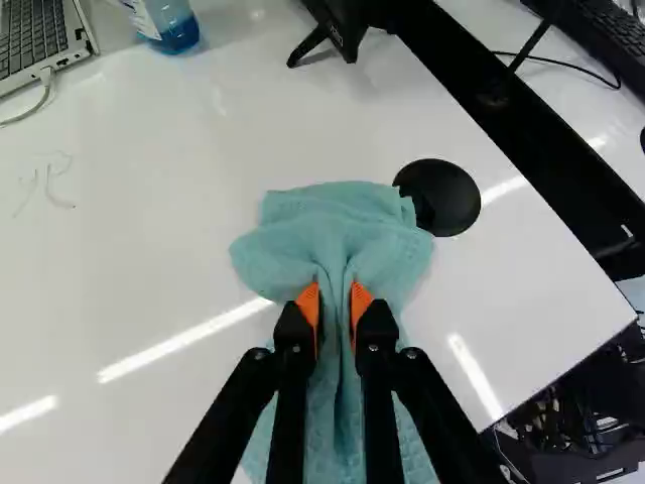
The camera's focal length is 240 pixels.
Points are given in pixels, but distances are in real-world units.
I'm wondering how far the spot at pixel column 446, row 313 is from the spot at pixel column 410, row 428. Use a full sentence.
The actual distance between the spot at pixel column 410, row 428 and the spot at pixel column 446, row 313 is close to 9.7cm.
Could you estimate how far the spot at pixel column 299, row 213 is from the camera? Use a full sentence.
The spot at pixel column 299, row 213 is at a depth of 22.4cm.
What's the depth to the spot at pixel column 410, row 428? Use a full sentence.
From the lens, the spot at pixel column 410, row 428 is about 15.3cm away.
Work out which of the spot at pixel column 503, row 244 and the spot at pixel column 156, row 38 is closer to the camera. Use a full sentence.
In this photo, of the spot at pixel column 503, row 244 and the spot at pixel column 156, row 38, the one closer to the camera is the spot at pixel column 503, row 244.
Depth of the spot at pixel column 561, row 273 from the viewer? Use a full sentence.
The depth of the spot at pixel column 561, row 273 is 22.0cm.
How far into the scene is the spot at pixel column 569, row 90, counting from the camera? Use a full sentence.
The range from the camera to the spot at pixel column 569, row 90 is 27.7cm.
